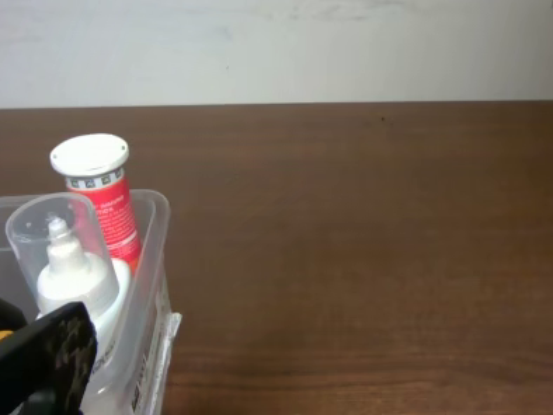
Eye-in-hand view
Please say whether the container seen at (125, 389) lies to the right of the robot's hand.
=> No
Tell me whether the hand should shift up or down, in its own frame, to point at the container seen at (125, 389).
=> Down
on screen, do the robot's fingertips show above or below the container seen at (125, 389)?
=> Above
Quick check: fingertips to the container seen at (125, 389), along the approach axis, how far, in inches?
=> 2.1 inches
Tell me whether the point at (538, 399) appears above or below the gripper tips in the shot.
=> Below
